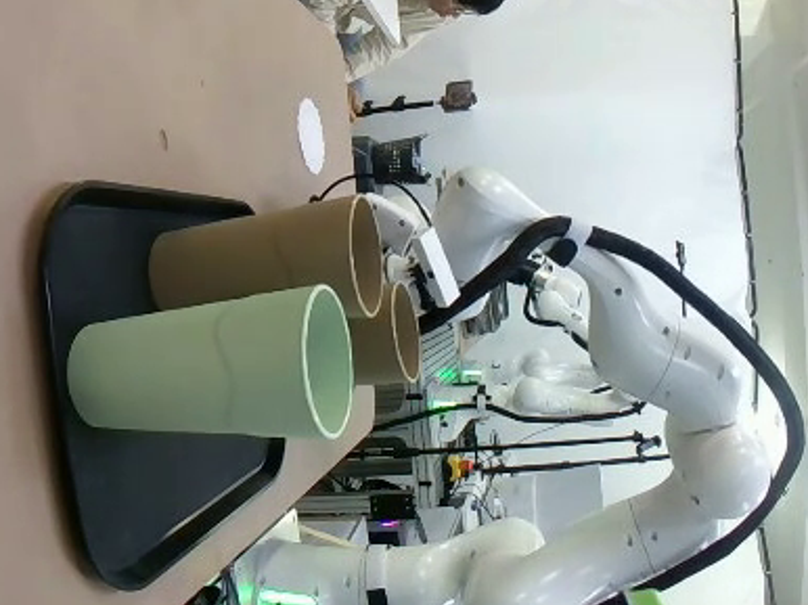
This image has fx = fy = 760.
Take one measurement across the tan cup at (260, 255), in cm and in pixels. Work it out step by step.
Actual span ≈ 16.9 cm
Edge pixels: (151, 255), (382, 255)
Apparent span = 382 - 151 = 231 px
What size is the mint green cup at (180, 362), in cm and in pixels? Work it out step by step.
Actual span ≈ 17.5 cm
Edge pixels: (68, 362), (350, 362)
Apparent span = 350 - 68 = 282 px
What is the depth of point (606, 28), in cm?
327.4
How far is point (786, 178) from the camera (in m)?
3.63
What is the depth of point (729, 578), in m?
3.37
